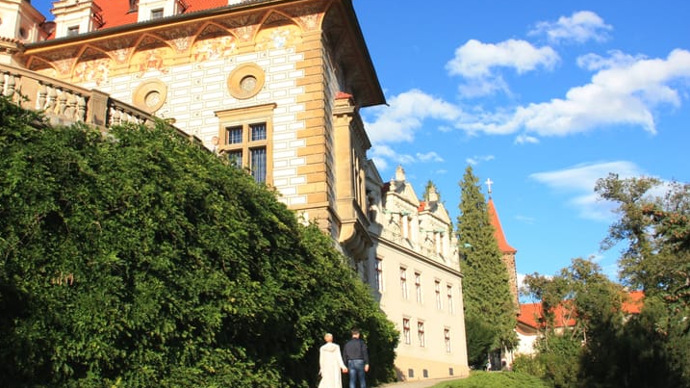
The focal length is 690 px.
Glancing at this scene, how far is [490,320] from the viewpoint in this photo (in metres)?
55.3

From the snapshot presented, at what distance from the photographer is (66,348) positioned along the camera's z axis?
9.89 m

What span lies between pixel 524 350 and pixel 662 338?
188ft

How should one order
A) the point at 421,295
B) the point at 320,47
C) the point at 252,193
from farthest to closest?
the point at 421,295 > the point at 320,47 > the point at 252,193

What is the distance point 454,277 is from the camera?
47173mm

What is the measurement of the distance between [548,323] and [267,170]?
31.5 m

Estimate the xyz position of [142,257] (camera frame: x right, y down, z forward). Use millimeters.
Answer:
(-3279, 1031, 11082)

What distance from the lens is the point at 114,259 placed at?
10681mm

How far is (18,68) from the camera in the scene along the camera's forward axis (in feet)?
42.3

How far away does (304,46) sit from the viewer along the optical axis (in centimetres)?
2345

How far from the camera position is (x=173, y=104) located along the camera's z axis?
23991 millimetres

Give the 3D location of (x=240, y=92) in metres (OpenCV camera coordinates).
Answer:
(-3.62, -3.49, 23.67)

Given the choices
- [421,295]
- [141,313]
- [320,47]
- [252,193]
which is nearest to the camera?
[141,313]

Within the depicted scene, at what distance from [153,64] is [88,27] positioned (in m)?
4.74

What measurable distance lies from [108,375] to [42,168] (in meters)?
3.46

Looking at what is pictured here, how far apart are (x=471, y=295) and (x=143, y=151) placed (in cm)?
4687

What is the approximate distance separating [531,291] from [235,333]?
145 feet

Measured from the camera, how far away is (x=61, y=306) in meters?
10.1

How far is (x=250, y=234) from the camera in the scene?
13531mm

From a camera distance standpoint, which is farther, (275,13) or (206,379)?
(275,13)

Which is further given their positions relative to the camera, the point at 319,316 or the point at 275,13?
the point at 275,13

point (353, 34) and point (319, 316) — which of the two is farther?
point (353, 34)

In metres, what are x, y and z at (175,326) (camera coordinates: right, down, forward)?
(-2.76, 2.16, 11.14)
